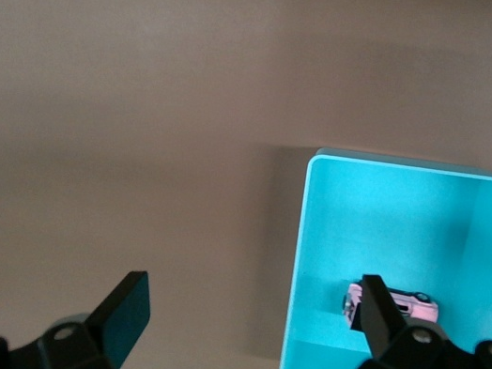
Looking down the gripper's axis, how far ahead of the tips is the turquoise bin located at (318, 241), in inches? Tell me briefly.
Something like 13.4 inches.

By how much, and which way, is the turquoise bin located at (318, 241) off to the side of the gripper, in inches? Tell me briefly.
From here, 2.5 inches to the right.

